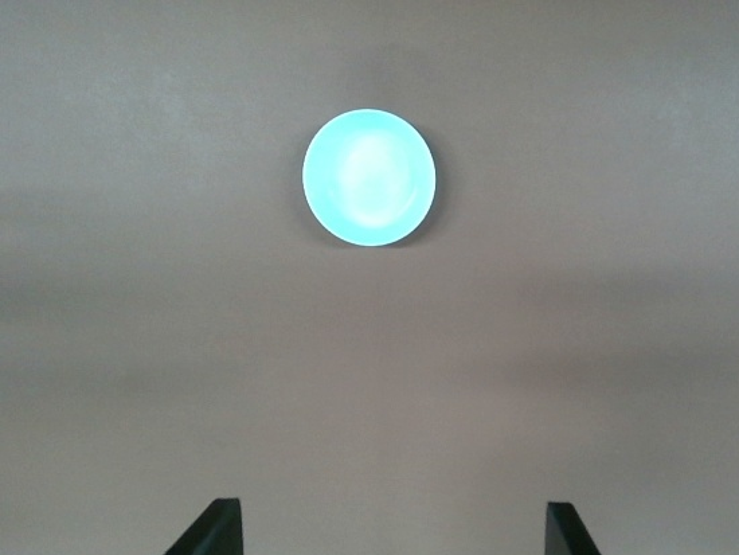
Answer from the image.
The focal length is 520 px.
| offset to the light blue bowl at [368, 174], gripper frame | 1.9in left, 6.5in up, 14.4in forward |
